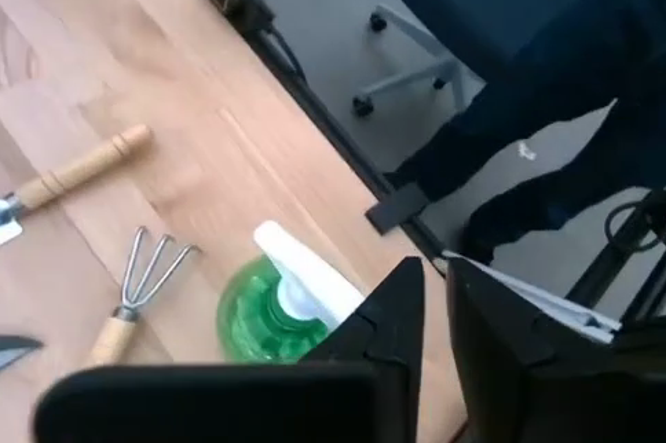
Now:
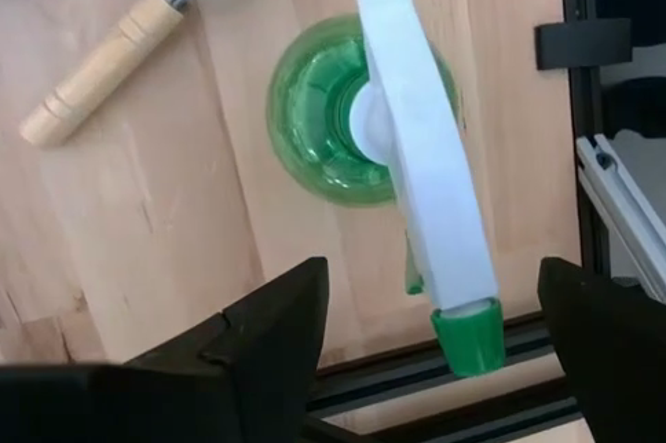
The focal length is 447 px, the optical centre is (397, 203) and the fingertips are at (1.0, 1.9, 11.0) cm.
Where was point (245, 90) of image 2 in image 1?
[195, 348]
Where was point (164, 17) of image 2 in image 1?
[124, 330]
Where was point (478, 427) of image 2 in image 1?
out of view
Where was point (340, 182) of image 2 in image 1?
[296, 355]
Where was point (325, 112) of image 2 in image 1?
[264, 323]
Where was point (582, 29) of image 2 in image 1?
[393, 200]
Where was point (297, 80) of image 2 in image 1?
[234, 320]
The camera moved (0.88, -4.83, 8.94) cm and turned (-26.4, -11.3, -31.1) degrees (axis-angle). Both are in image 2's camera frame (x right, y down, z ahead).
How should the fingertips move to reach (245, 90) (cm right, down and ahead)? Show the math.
In image 1: (195, 348)
Lens distortion: small
Corrected for the turn = (195, 348) rotated by (26.4, 11.3, 31.1) degrees = (301, 49)
Shift in x = 301 − 245 = 56 px
Pixels from centre = 301 − 397 = -96 px
Depth = (focal length × move right − pixels from centre × move ahead) ÷ shift = (447 × 0.88 − (-96) × 8.94) ÷ 56 = (393.36 − (-858.24)) ÷ 56 = 1251.6 ÷ 56 = 22.3 cm
Right of the camera = (x − centre x) × depth ÷ focal length = (245 − 397) × 22.3 ÷ 447 = -7.6 cm
Down from the camera = (y − centre y) × depth ÷ focal length = (90 − 203) × 22.3 ÷ 447 = -5.6 cm
Offset = (right, down, depth) − fingertips = (-7.6, -5.6, 22.3) − (1.0, 1.9, 11.0) = (-8.6, -7.5, 11.3) cm
Between the fingers? no
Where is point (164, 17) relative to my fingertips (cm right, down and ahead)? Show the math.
In image 1: (124, 330)
Lens distortion: small
Corrected for the turn = (124, 330) rotated by (26.4, 11.3, 31.1) degrees = (251, -2)
Shift in x = 251 − 164 = 87 px
Pixels from centre = 251 − 397 = -146 px
Depth = (focal length × move right − pixels from centre × move ahead) ÷ shift = (447 × 0.88 − (-146) × 8.94) ÷ 87 = (393.36 − (-1305.24)) ÷ 87 = 1698.6 ÷ 87 = 19.5 cm
Right of the camera ≈ -10.3 cm
Down from the camera ≈ -8.2 cm
Offset = (right, down, depth) − fingertips = (-10.3, -8.2, 19.5) − (1.0, 1.9, 11.0) = (-11.3, -10.1, 8.5) cm
Between the fingers? no
